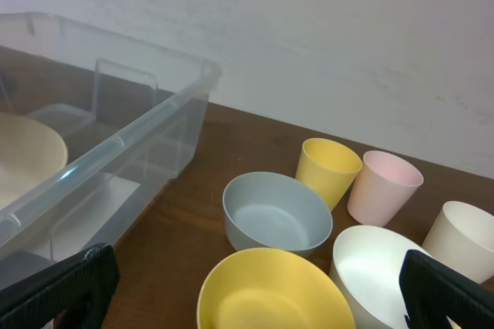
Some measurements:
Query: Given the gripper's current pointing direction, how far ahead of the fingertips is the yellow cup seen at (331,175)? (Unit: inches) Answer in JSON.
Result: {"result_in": 9.1}
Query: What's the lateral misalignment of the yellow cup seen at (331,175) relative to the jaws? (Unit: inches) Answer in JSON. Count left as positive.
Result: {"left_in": -3.4}
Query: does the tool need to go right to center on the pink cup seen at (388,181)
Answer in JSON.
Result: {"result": true}
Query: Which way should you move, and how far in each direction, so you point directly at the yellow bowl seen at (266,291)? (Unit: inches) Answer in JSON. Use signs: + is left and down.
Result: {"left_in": -0.4, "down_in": 5.8}
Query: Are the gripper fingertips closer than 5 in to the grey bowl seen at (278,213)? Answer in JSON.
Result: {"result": false}
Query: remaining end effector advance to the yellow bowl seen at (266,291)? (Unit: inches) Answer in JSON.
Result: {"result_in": 5.0}
